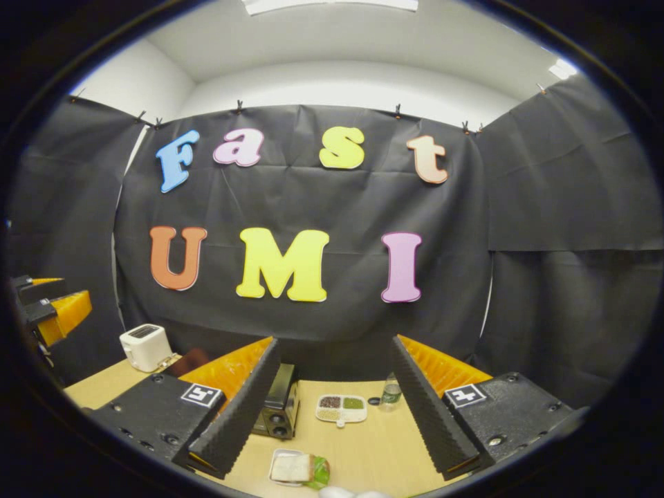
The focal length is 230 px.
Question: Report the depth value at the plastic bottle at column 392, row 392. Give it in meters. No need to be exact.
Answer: Its depth is about 0.48 m.

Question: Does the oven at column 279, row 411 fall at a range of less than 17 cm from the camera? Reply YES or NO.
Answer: NO

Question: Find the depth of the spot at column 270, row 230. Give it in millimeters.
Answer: The spot at column 270, row 230 sits about 790 mm away.

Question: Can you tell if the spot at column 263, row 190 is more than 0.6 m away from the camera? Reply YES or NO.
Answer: YES

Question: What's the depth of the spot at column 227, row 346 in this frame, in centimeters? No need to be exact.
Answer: Its depth is about 72 cm.

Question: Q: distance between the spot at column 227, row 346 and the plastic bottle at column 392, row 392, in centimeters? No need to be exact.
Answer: Looks like 62 cm.

